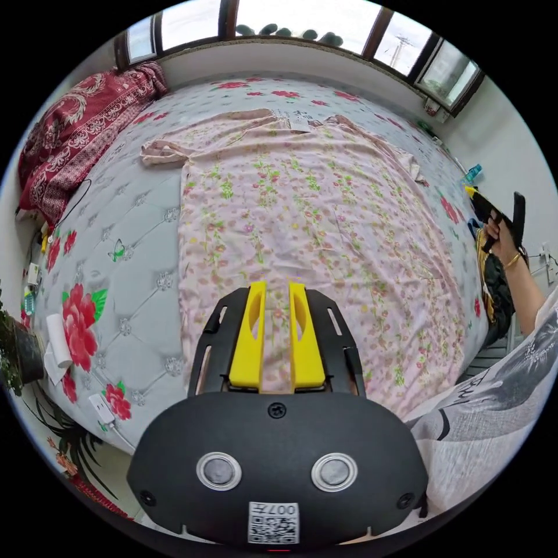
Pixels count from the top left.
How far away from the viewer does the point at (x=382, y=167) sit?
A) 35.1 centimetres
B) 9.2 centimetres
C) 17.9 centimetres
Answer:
A
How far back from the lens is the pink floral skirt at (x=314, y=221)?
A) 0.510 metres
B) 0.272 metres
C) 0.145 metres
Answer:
B
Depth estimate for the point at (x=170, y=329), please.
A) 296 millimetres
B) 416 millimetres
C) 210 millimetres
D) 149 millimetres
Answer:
C
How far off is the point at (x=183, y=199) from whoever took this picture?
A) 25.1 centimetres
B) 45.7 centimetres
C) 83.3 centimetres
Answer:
A
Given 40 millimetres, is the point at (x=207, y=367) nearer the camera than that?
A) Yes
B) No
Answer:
B
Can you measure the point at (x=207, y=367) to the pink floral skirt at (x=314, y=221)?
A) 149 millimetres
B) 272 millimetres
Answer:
B
